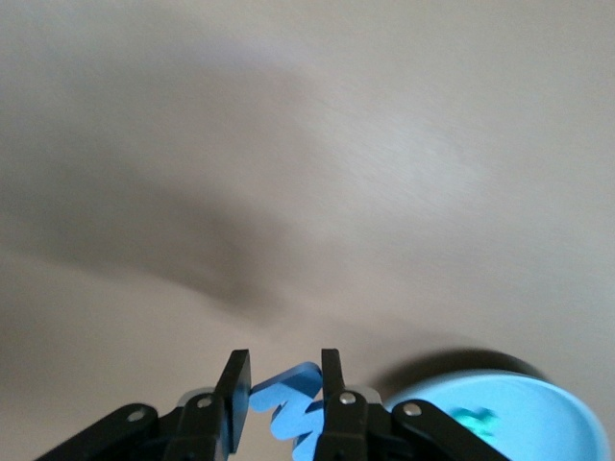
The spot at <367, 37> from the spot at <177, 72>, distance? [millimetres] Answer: Roughly 104 millimetres.
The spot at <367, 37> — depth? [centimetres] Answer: Depth: 19.9 centimetres.
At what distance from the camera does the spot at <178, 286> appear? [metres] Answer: 0.231 metres from the camera.
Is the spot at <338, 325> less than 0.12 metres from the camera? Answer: No
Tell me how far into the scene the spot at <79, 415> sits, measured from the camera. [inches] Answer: Maybe 9.9 inches.
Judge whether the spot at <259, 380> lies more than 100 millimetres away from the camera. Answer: Yes
